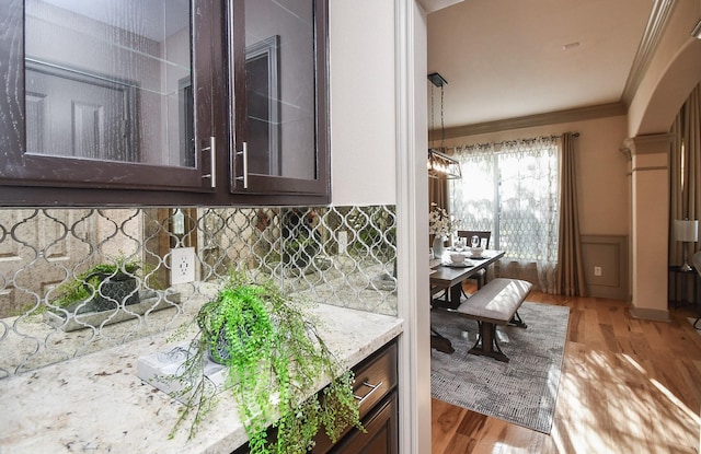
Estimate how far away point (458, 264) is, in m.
3.502
